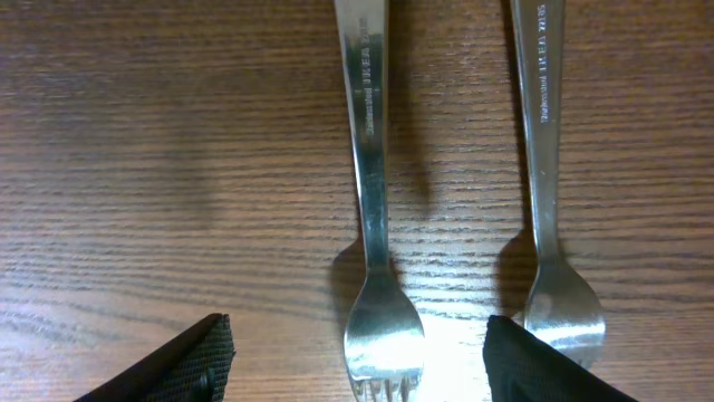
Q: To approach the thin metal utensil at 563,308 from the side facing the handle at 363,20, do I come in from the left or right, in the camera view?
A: left
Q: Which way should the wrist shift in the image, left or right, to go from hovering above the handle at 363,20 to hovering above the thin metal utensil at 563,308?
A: right
